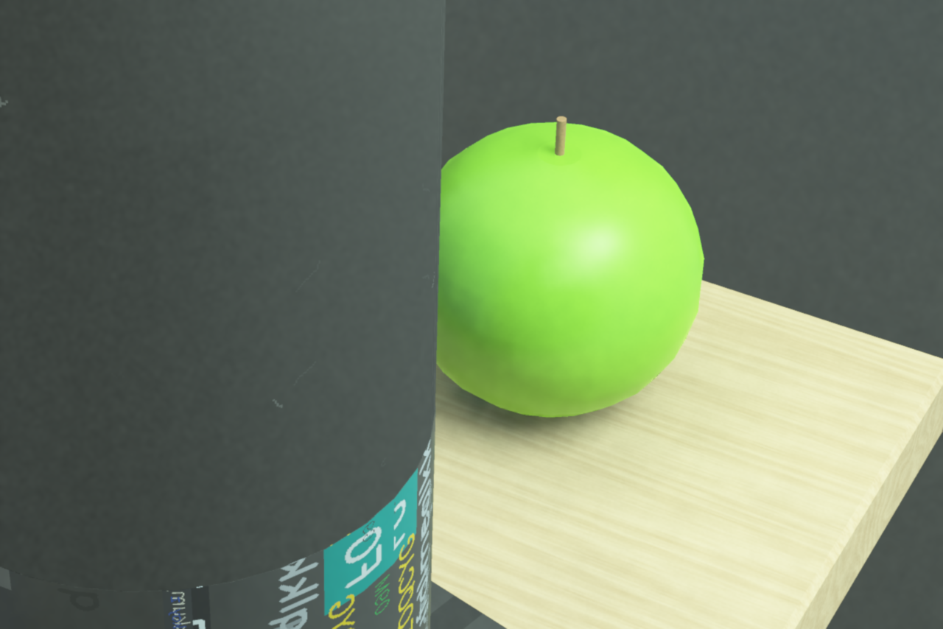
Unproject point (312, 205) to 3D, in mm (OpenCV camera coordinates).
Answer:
(-21, -15, 313)

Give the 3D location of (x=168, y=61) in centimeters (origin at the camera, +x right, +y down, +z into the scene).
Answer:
(-3.8, -3.2, 29.6)

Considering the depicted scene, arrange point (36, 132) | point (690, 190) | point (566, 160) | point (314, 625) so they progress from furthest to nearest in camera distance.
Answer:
point (690, 190) → point (566, 160) → point (314, 625) → point (36, 132)

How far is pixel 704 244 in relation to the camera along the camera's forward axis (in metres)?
0.98

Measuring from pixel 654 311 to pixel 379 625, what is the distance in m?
0.23

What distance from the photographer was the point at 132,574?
34.1 centimetres

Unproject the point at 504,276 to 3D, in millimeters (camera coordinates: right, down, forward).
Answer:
(8, -9, 579)

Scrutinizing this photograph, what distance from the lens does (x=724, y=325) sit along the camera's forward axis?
2.160 ft

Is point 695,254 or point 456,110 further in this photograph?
point 456,110

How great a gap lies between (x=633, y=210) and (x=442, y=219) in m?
0.05

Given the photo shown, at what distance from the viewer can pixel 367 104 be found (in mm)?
312

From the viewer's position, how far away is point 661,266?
0.59 m

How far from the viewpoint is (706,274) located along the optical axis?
986 mm

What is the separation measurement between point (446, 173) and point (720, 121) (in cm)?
35.5

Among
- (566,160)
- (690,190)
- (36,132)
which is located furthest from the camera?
(690,190)

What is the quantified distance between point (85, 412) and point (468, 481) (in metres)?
0.28

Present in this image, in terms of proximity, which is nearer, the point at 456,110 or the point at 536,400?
the point at 536,400

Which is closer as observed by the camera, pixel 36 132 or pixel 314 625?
pixel 36 132

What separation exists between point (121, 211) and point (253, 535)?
0.201 feet

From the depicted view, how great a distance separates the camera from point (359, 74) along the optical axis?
1.014ft

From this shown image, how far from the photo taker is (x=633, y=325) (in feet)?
1.92

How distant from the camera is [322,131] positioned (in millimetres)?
307

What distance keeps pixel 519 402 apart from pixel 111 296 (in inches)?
11.62
